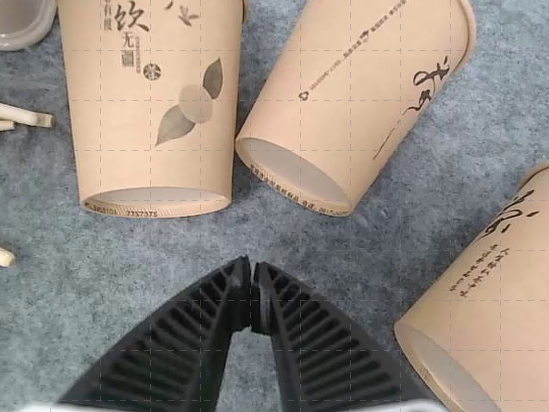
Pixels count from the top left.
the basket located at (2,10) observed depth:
187 millimeters
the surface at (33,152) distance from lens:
189 millimeters
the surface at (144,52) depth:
144 millimeters
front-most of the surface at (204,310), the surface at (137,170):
the surface at (204,310)
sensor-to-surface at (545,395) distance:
135 millimeters
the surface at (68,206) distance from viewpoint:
183 millimeters
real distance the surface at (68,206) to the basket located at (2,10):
86 millimeters
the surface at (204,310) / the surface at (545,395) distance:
103 millimeters
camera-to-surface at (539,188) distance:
166 millimeters
